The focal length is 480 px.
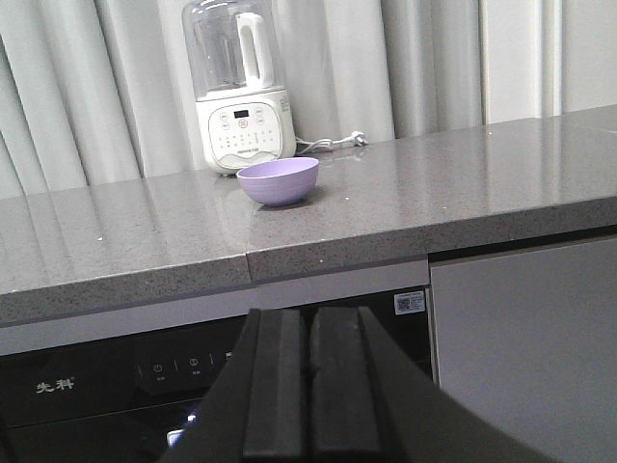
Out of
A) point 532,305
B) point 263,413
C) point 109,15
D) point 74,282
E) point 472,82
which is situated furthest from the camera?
point 472,82

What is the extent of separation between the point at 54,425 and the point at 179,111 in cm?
75.3

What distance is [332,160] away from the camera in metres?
1.05

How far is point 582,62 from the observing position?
3.821 ft

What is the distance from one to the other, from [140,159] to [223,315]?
0.72 m

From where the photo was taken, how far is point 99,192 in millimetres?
1085

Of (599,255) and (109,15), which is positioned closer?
(599,255)

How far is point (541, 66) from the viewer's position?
1.14 metres

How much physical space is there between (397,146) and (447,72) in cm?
25.4

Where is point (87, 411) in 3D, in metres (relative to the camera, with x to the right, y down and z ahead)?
(-0.295, 0.262, 0.646)

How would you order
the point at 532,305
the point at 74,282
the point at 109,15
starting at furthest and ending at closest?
the point at 109,15, the point at 532,305, the point at 74,282

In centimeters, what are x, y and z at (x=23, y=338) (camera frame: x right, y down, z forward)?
(-35.7, 15.4, 60.7)

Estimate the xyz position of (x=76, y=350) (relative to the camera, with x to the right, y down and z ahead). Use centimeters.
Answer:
(-29.7, 17.3, 61.9)

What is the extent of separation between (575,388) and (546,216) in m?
0.27

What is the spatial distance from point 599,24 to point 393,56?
1.602ft

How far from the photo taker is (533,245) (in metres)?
0.61

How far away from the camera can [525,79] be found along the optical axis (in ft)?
3.85

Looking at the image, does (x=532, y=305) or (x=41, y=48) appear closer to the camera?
(x=532, y=305)

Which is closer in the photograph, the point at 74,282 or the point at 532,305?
the point at 74,282

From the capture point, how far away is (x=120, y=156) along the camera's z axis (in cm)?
117.6

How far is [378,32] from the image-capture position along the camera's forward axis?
1121mm

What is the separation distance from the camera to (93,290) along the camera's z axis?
1.913 feet

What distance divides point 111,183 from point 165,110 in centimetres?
22.3
